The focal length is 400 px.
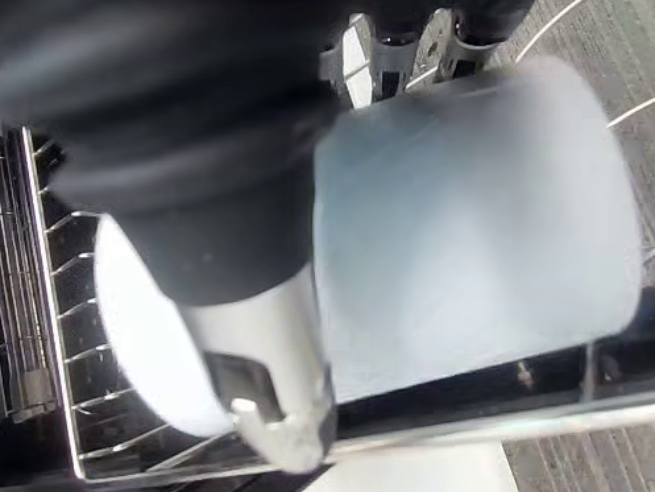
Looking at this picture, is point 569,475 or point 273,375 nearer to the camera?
point 273,375

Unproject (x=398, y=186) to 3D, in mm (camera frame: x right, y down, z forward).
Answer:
(14, -12, 80)

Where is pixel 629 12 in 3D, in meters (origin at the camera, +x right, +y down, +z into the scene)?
(0.386, -0.299, 0.512)

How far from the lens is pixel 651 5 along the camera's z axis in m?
0.50

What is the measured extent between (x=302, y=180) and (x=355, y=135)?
3.4 centimetres

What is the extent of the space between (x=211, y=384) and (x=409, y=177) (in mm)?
54

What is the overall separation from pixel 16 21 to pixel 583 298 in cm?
10.2

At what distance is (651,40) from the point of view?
0.50 metres

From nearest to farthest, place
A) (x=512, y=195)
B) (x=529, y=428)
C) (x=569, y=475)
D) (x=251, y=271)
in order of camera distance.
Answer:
1. (x=251, y=271)
2. (x=512, y=195)
3. (x=529, y=428)
4. (x=569, y=475)

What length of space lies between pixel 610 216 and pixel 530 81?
0.108ft

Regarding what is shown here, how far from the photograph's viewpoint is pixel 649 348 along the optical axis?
0.11 metres

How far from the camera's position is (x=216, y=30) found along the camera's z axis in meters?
0.04

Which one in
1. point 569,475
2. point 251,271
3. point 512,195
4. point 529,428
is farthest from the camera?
point 569,475

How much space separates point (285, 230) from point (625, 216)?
7.2 cm

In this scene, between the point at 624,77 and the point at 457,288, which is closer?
the point at 457,288

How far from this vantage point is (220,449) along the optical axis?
5.73 inches

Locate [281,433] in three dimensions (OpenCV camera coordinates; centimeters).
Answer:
(-0.9, 3.5, 7.5)

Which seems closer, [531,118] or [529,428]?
[531,118]

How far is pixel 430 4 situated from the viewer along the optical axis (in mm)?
70

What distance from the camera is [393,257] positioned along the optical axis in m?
0.08

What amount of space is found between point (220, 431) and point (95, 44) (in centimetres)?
9.1

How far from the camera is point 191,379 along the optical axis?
93 mm

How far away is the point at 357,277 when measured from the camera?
8.1 cm
